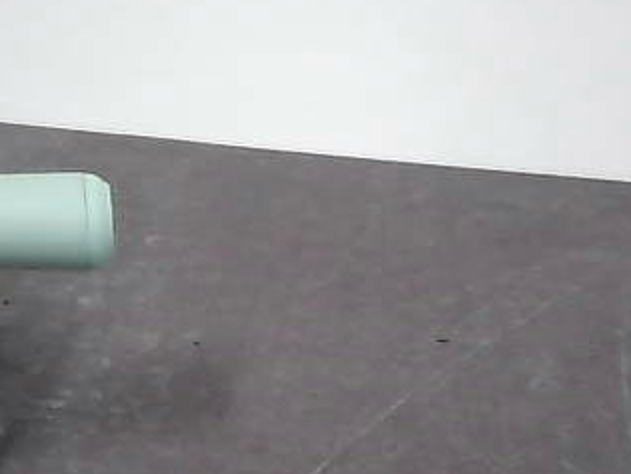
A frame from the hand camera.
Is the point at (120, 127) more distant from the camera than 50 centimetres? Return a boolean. True
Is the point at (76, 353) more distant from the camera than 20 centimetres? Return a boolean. True
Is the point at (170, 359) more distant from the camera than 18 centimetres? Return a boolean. True
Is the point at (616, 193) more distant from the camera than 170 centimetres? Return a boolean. False
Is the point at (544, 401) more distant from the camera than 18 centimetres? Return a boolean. True
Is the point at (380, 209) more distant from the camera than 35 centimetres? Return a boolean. True
